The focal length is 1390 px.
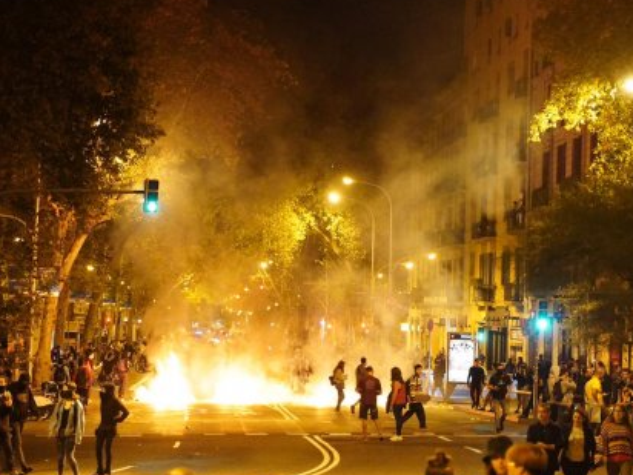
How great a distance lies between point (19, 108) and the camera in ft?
92.4

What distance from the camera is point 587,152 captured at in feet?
182

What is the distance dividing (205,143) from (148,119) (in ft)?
20.4

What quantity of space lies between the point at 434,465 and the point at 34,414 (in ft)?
84.3

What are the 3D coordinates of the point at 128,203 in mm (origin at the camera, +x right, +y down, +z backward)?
(-6734, -1210, -49533)

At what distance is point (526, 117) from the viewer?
6793cm

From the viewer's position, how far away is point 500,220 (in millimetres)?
71864

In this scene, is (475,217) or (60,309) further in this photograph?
(475,217)

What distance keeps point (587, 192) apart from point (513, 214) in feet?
93.3

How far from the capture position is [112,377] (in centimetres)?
4096

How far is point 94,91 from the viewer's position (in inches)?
1145

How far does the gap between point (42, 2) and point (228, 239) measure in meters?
33.2

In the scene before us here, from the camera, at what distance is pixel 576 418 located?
16.9 meters

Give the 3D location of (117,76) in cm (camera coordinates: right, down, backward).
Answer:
(-427, -346, -2971)

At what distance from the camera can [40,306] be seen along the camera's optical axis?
42.3 m

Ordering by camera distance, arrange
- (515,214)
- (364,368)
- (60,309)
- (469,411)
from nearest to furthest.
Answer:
(364,368), (469,411), (60,309), (515,214)

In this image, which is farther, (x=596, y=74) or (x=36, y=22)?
(x=596, y=74)

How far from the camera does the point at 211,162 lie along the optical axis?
190ft

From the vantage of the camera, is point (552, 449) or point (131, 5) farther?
point (131, 5)

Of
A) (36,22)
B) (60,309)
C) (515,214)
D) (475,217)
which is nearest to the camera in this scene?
(36,22)

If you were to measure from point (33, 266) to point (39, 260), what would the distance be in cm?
404

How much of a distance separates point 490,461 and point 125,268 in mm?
51756

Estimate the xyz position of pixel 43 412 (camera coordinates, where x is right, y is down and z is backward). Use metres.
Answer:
(-7.20, 4.63, -36.46)
